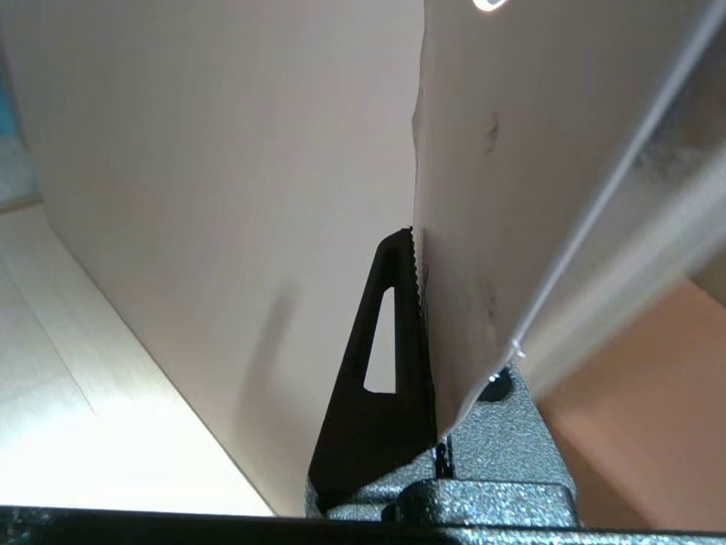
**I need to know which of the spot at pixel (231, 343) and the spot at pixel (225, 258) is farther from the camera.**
The spot at pixel (231, 343).

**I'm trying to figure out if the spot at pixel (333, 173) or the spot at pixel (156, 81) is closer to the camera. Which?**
The spot at pixel (333, 173).

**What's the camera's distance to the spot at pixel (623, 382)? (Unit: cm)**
~57.7 cm.

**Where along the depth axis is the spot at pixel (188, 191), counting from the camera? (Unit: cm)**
~56.5 cm.

